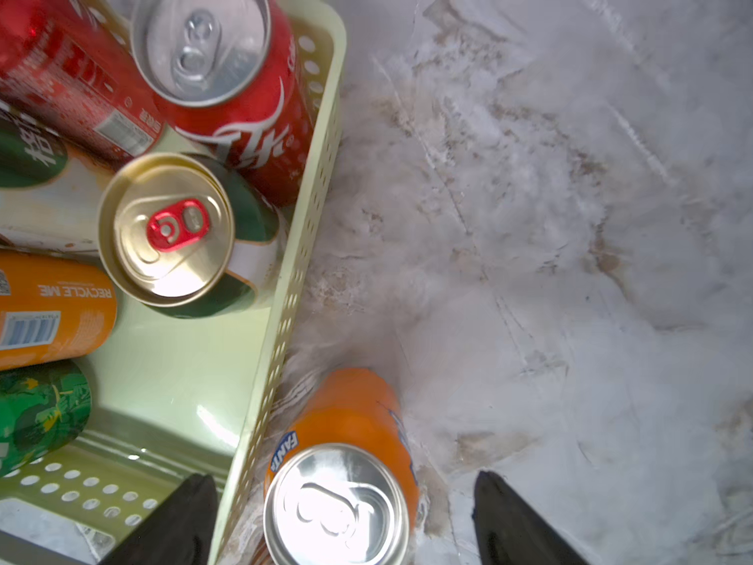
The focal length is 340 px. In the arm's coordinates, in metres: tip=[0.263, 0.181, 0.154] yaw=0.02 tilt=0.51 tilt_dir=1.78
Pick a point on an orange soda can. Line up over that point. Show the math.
Orange soda can: at (339, 499)
Spot straight below the gripper: (355, 447)
Gap right in the image: about -0.005 m
Gap up in the image: about -0.018 m
Image right, in the arm's axes = (cos(yaw), sin(yaw)) = (cos(0.02), sin(0.02)) = (1.000, 0.020)
Image up, in the arm's axes = (-sin(yaw), cos(yaw)) = (-0.020, 1.000)
Move = gap right * image right + gap up * image up = -0.005 * (1.000, 0.020) + (-0.018) * (-0.020, 1.000) = (-0.005, -0.018) m
Target = tip + move = (0.263, 0.181) + (-0.005, -0.018) = (0.258, 0.163) m
Distance to move = sqrt((-0.005)^2 + (-0.018)^2) = 0.019 m
Lined up before the move (within 0.02 m)? 0.019 < 0.02, so yes
